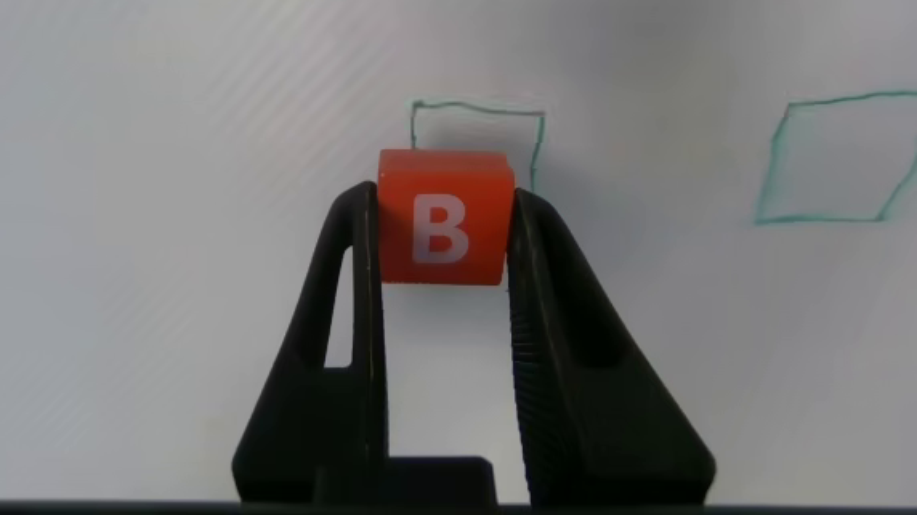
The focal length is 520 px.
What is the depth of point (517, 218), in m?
0.113
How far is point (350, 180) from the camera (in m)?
0.171
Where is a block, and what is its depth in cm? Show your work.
Position in the image: (444, 186)
Endpoints: (442, 283), (447, 152)
Span in the image = √((447 − 442)² + (283 − 152)²) = 131 px
Real span ≈ 3.1 cm
Depth = focal length × real span ÷ span in the image = 520 × 3.1 ÷ 131 = 12.3 cm
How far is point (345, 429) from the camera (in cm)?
7.1
